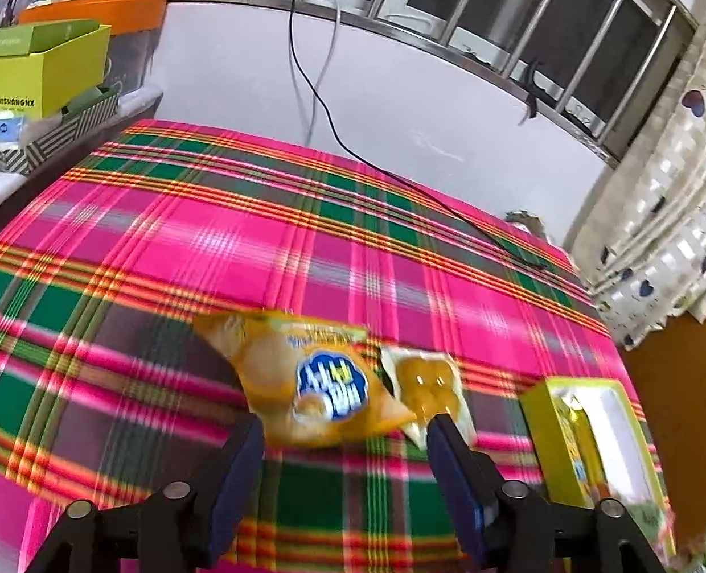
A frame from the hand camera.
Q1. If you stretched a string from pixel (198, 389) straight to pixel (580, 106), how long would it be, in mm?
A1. around 903 millimeters

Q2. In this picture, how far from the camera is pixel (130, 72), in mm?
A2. around 485 millimeters

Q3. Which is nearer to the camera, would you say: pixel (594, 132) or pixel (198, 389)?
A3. pixel (198, 389)

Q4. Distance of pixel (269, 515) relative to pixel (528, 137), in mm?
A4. around 779 millimeters

